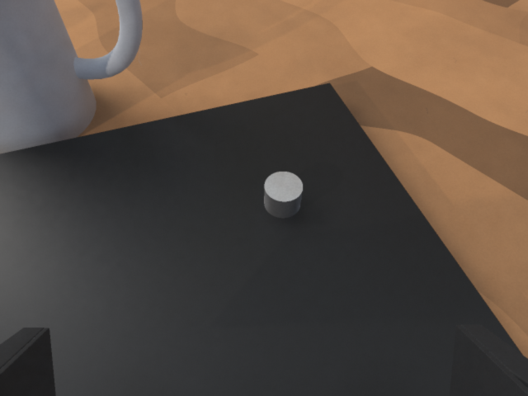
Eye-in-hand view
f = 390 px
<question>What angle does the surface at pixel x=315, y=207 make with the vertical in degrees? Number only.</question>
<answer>90</answer>
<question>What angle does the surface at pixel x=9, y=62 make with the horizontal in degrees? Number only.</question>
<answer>90</answer>
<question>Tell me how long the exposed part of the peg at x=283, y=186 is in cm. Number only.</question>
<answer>1.1</answer>
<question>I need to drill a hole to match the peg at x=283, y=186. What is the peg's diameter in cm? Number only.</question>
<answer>1.5</answer>
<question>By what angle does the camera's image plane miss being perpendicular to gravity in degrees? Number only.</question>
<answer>37</answer>
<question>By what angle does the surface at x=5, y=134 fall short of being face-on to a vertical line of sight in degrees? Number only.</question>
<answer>90</answer>
